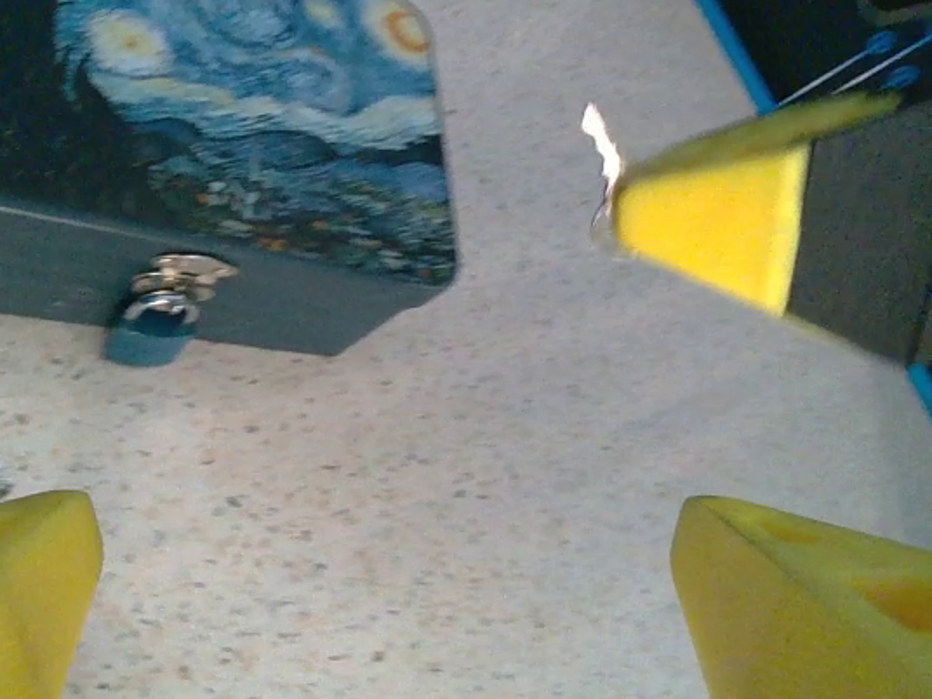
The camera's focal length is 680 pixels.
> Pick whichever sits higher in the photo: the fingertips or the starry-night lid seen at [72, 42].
The starry-night lid seen at [72, 42].
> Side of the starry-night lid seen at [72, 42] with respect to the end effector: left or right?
Left.
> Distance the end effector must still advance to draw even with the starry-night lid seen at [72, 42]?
~125mm.
